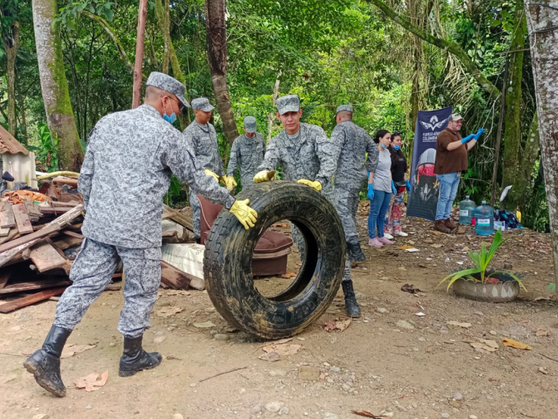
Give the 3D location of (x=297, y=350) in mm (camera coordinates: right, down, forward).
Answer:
(137, 1015, 3345)

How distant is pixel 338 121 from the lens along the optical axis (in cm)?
597

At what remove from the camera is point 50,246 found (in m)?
4.93

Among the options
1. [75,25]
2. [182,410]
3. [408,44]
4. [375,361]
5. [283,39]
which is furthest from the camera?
[283,39]

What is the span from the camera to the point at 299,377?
2939 millimetres

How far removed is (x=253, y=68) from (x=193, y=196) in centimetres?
715

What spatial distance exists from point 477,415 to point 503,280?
7.55ft

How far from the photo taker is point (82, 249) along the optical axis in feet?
10.1

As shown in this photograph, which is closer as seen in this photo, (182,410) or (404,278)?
(182,410)

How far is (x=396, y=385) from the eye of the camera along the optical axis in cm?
285

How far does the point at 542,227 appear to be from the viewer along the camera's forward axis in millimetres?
10008

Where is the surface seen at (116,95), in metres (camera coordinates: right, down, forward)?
(-4.95, -3.48, 14.26)

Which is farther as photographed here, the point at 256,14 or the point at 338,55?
the point at 338,55

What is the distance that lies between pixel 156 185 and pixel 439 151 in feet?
19.4

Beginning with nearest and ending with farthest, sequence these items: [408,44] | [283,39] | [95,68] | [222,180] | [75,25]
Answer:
[222,180]
[75,25]
[408,44]
[283,39]
[95,68]

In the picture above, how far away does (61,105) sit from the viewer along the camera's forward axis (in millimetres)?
8156

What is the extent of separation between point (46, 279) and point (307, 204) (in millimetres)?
3071

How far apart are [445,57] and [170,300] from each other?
315 inches

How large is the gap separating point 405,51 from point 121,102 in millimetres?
8939

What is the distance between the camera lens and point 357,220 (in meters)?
9.54

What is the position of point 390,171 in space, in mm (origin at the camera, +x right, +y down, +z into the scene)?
(1693, -576, 7019)

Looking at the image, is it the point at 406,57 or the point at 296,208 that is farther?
the point at 406,57

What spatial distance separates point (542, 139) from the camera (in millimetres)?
3985
